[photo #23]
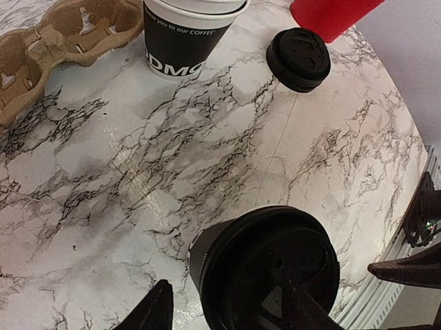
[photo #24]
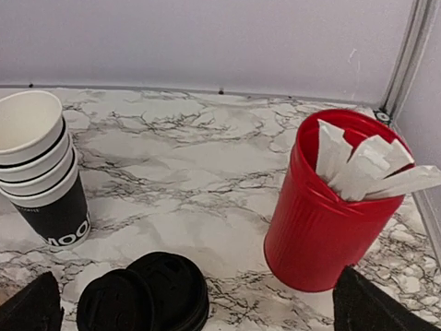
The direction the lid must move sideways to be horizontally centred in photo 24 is right.
